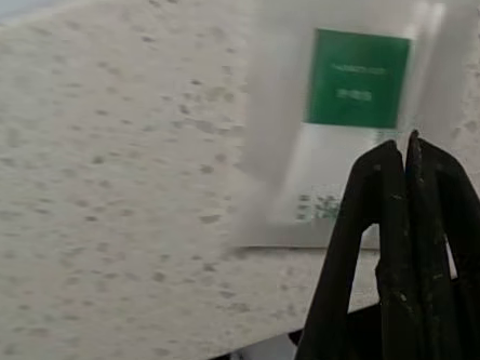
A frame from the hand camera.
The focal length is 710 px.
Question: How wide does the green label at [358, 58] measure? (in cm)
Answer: 2.8 centimetres

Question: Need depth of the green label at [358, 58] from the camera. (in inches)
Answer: 8.3 inches

